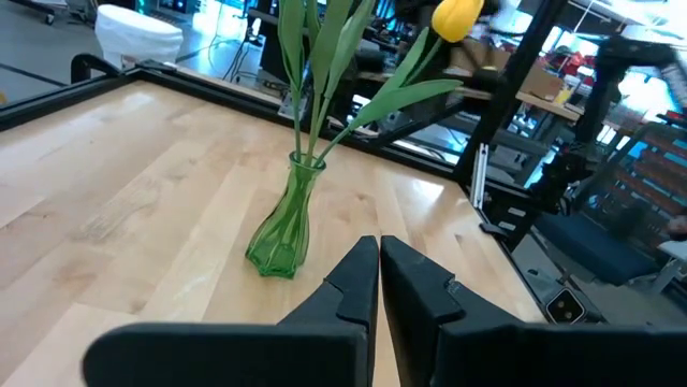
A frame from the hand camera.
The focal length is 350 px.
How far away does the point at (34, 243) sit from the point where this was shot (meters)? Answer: roughly 0.299 meters
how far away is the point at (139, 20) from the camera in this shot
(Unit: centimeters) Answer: roughly 213.3 centimeters
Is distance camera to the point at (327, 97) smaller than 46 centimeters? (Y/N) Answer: Y
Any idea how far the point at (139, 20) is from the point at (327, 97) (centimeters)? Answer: roughly 246.3 centimeters
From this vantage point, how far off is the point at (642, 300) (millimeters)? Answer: roughly 2591 millimeters
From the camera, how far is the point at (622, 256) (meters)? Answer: roughly 1.684 meters
